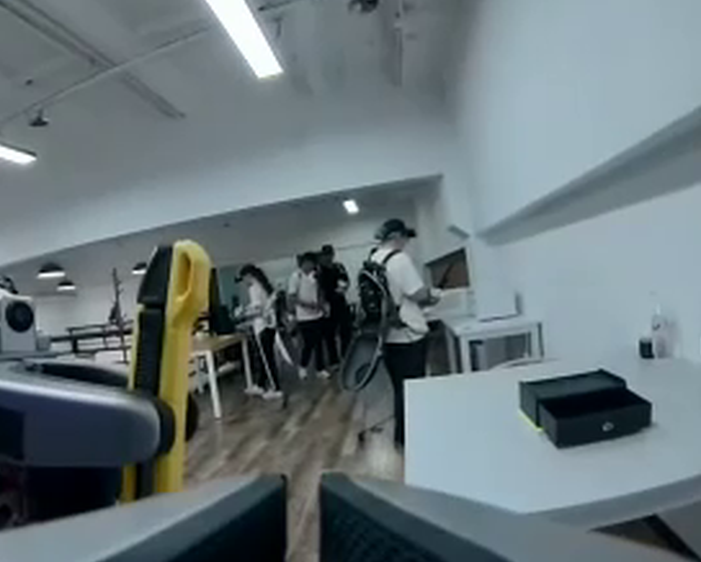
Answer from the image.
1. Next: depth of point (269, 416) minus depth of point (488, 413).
2.46 metres
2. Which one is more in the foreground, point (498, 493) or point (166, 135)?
Point (498, 493)
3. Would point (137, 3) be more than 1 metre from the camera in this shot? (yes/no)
Yes
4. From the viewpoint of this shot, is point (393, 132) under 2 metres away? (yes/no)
No
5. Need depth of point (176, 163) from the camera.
3.87 metres
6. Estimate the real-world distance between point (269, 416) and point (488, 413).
2.86 metres
